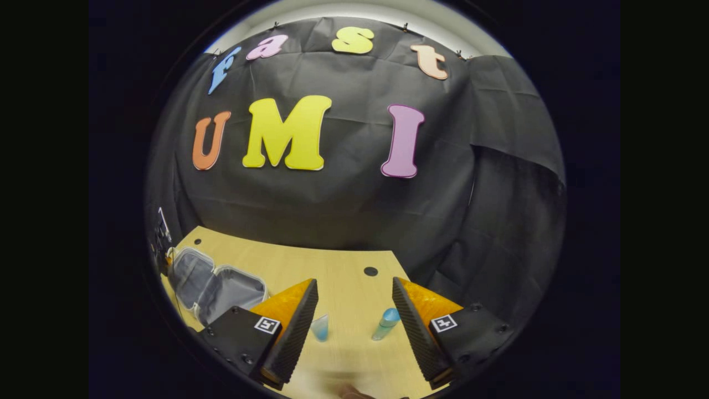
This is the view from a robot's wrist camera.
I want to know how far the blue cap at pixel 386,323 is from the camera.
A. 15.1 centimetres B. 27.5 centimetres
B

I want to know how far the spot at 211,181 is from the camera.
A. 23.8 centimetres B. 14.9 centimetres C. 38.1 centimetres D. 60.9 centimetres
D

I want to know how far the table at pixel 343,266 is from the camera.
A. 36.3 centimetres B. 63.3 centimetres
B

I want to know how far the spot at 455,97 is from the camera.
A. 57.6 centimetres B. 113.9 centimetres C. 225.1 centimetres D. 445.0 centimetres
A

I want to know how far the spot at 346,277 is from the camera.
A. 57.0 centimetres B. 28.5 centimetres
A

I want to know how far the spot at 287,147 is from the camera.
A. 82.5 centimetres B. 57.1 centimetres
B

